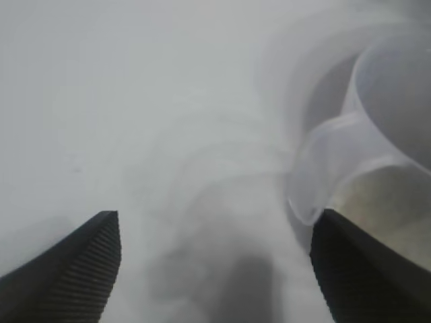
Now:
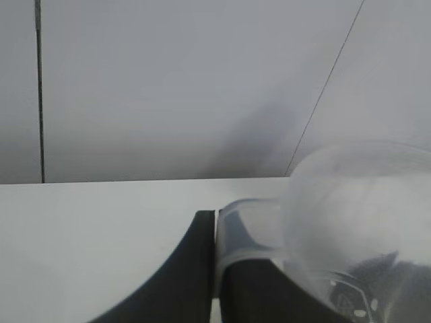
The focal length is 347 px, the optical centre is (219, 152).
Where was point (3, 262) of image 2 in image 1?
[51, 38]
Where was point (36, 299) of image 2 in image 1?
[99, 63]
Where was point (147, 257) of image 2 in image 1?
[214, 19]
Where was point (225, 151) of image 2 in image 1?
out of view
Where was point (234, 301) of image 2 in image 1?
on the gripper
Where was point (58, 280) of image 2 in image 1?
[118, 46]
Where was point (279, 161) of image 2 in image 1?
out of view
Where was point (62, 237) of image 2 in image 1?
[111, 13]
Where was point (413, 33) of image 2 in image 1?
out of view
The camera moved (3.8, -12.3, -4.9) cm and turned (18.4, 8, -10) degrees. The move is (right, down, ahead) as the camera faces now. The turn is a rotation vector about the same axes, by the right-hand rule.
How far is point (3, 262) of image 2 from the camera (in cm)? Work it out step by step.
Same point in image 1: (51, 38)
Lens distortion: small
With the camera's turn undone = (51, 38) rotated by (-18.4, -8, 10) degrees = (14, 117)
Disparity in y = 117 - 262 = -145 px
Pixels from centre = 117 - 152 = -35 px
Depth = (focal length · move down - pixels from centre · move ahead) / disparity = (347 · (-12.3) - (-35) · (-4.9)) / (-145) = (-4268.1 - 171.5) / (-145) = -4439.6 / (-145) = 30.6 cm
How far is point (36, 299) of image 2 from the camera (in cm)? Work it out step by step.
Same point in image 1: (99, 63)
Lens distortion: small
With the camera's turn undone = (99, 63) rotated by (-18.4, -8, 10) degrees = (56, 150)
Disparity in y = 150 - 299 = -149 px
Pixels from centre = 150 - 152 = -2 px
Depth = (focal length · move down - pixels from centre · move ahead) / disparity = (347 · (-12.3) - (-2) · (-4.9)) / (-149) = (-4268.1 - 9.8) / (-149) = -4277.9 / (-149) = 28.7 cm
